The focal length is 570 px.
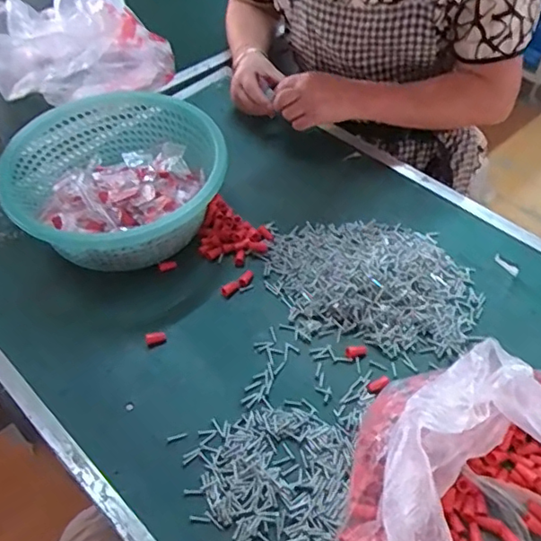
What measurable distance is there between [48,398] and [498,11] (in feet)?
2.489

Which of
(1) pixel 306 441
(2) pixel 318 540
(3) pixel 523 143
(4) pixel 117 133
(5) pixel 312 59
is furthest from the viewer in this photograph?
(3) pixel 523 143

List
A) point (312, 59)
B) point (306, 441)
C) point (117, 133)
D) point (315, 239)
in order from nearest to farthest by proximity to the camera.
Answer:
point (306, 441), point (315, 239), point (117, 133), point (312, 59)

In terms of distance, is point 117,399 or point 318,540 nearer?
point 318,540

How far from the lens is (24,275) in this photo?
28.08 inches

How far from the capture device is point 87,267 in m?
0.701

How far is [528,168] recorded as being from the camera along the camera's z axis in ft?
6.708

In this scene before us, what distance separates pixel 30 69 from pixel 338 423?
754mm

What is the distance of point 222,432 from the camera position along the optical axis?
1.908 ft

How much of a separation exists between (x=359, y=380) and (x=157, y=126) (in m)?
0.460

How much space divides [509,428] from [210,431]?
0.292 meters

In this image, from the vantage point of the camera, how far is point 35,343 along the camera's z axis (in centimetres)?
65.5

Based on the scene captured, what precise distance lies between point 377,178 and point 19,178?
1.617 feet

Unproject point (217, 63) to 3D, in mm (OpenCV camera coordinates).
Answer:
(-94, -369, 1013)

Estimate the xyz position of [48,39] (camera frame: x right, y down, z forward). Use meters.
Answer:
(-0.340, -0.353, 0.864)

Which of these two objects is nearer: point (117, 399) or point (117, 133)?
point (117, 399)

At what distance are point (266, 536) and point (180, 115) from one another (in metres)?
0.553

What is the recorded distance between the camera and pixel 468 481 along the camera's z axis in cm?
54.4

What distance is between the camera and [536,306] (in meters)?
0.703

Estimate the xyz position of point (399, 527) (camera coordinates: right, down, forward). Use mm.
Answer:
(96, 192, 430)

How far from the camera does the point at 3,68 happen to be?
36.05 inches

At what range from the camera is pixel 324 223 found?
0.770 metres

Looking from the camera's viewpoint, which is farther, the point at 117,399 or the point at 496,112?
the point at 496,112
